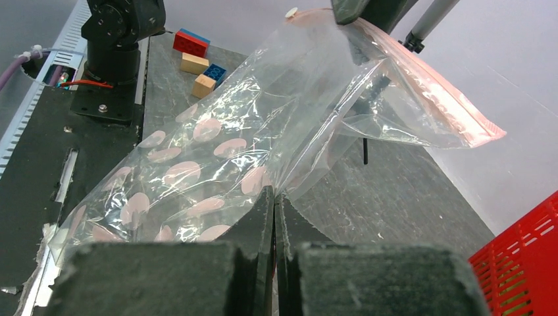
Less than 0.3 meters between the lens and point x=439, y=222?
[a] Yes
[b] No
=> b
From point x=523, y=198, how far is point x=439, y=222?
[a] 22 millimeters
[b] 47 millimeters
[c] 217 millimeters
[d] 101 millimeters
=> c
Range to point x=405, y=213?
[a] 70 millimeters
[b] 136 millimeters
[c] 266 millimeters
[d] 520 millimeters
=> d
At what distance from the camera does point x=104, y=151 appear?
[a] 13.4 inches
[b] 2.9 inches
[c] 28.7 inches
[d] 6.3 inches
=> a
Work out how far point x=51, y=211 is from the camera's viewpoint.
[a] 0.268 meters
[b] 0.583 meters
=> a
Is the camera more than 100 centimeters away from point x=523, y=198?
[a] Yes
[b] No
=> b
